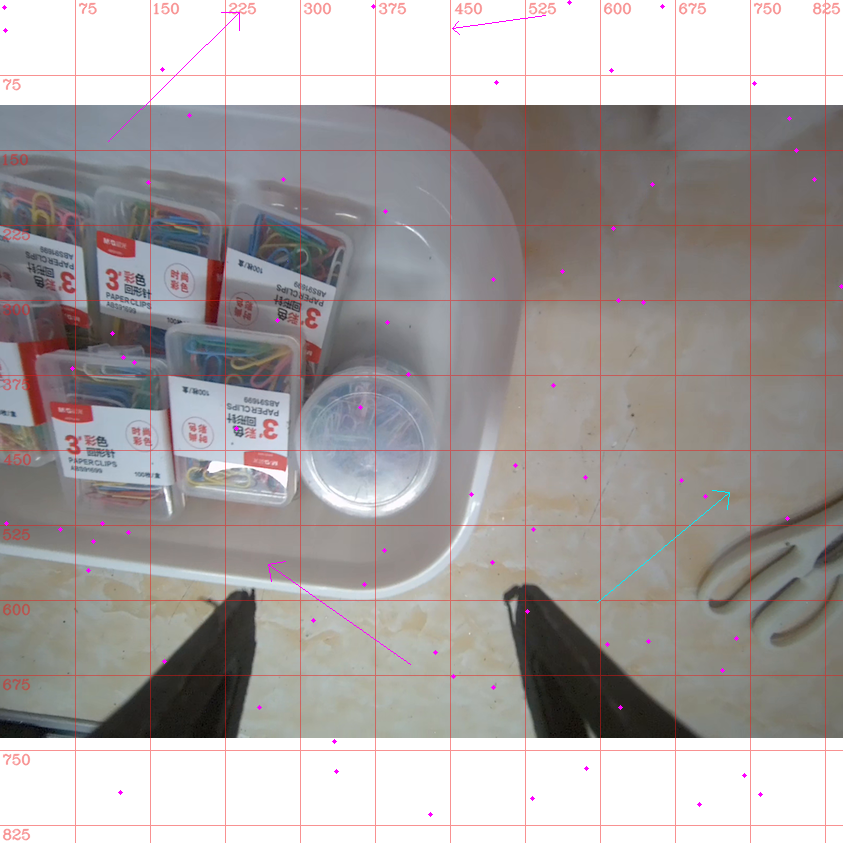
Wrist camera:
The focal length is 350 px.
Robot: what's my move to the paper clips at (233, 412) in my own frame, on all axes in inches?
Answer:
2.4 inches to the left, 1.0 inches up and 2.6 inches forward
